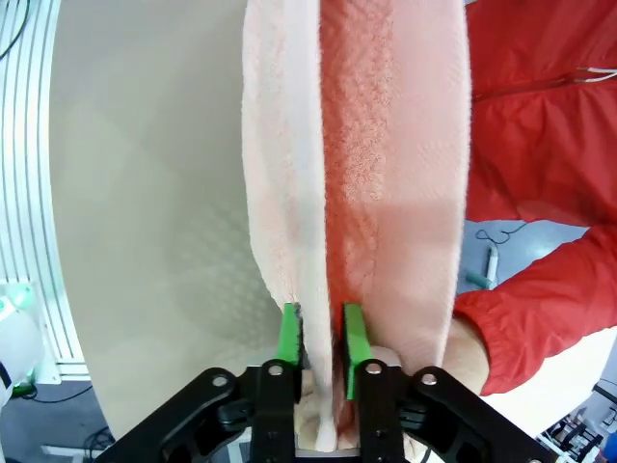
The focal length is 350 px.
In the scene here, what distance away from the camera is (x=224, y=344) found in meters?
0.55

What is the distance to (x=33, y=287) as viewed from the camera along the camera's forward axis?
543 millimetres

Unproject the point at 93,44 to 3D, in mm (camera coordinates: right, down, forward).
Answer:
(-314, -280, 378)

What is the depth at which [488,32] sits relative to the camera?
1.311ft

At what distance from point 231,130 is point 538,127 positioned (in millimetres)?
414

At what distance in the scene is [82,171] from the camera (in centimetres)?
42.0

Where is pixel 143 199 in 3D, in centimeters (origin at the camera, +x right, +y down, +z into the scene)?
(-23.8, -5.6, 45.7)

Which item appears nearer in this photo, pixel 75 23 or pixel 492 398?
pixel 75 23

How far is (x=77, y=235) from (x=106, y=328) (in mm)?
155

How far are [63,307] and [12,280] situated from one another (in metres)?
0.13

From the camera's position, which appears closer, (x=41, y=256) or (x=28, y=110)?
(x=28, y=110)

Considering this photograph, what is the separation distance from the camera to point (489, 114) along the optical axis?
0.41 m

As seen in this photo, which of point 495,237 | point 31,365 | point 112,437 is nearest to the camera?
point 31,365

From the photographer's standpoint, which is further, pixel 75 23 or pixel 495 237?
pixel 495 237

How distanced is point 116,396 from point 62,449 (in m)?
1.75

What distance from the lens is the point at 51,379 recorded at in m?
0.58

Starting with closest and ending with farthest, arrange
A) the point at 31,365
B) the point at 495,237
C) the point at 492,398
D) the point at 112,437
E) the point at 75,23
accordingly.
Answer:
1. the point at 75,23
2. the point at 31,365
3. the point at 492,398
4. the point at 112,437
5. the point at 495,237

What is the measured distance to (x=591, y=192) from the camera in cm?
30.8

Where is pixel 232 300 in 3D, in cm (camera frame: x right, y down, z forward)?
(-12.1, 9.8, 53.2)

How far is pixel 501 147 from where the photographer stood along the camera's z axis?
0.41 m

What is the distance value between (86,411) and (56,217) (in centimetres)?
165.3

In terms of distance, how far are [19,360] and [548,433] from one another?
159.95 inches

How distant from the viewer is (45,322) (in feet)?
1.85
